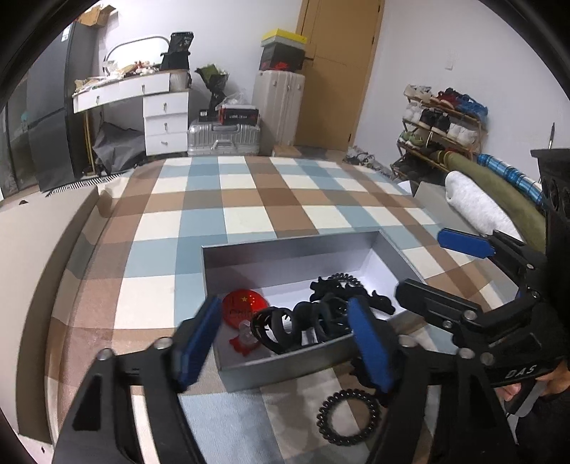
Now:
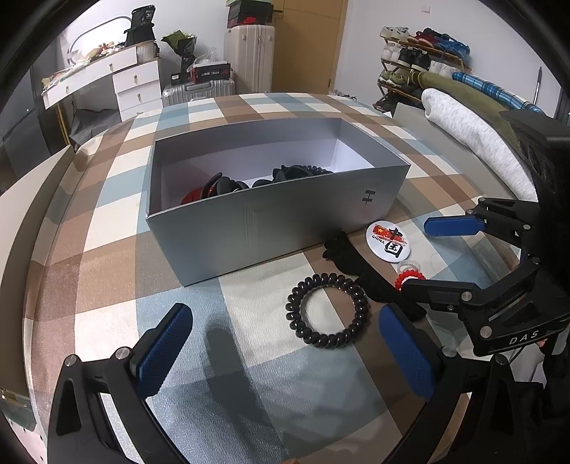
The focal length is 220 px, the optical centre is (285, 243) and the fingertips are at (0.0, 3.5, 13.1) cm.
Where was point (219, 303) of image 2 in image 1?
[261, 410]
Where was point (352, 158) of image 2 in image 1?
[382, 269]
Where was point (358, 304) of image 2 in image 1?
[372, 413]
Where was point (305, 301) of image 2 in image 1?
[332, 410]
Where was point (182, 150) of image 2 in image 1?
[227, 257]
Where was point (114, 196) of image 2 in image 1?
[145, 270]
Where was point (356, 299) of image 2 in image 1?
[371, 410]
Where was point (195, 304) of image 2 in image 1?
[239, 410]
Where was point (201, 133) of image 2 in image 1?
[248, 245]
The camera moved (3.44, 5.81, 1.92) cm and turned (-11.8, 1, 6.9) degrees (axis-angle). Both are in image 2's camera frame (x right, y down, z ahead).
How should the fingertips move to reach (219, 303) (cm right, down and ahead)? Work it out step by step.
Same point in image 1: (261, 410)
Lens distortion: noticeable, but triangulation still works here
Corrected for the turn = (261, 410) rotated by (11.8, -1, -6.9) degrees = (276, 349)
Shift in x = 276 - 219 = 57 px
Pixels from centre = 276 - 285 = -9 px
Depth = (focal length · move right - pixels from centre · move ahead) / shift = (220 · 3.44 - (-9) · 1.92) / 57 = (756.8 - (-17.28)) / 57 = 774.08 / 57 = 13.6 cm
Right of the camera ≈ -4.3 cm
Down from the camera ≈ 3.9 cm
From the fingertips = (right, down, depth) - fingertips = (-4.3, 3.9, 13.6) - (0.0, 3.5, 13.1) = (-4.3, 0.4, 0.5) cm
Would closing now pinch that exact spot? maybe
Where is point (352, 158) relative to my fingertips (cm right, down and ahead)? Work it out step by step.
Same point in image 1: (382, 269)
Lens distortion: too large to triangulate
Depth by eye ≈ 20.4 cm
Right of the camera ≈ 6.9 cm
Down from the camera ≈ -8.6 cm
From the fingertips = (right, down, depth) - fingertips = (6.9, -8.6, 20.4) - (0.0, 3.5, 13.1) = (6.9, -12.1, 7.3) cm
Would closing now pinch that exact spot? no
